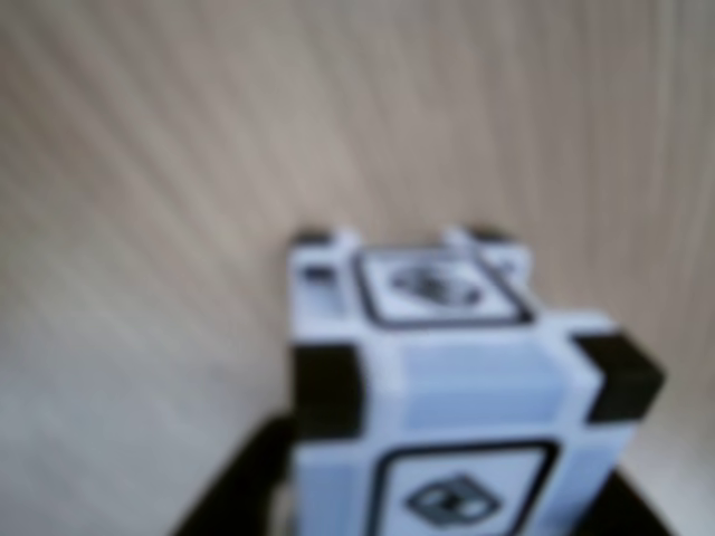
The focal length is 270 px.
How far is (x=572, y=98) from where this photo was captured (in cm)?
6.7

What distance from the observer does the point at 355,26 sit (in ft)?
0.212

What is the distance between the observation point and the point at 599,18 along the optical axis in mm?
60

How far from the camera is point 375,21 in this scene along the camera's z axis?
64mm

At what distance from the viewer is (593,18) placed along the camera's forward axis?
60 mm

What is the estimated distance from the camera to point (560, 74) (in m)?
0.065
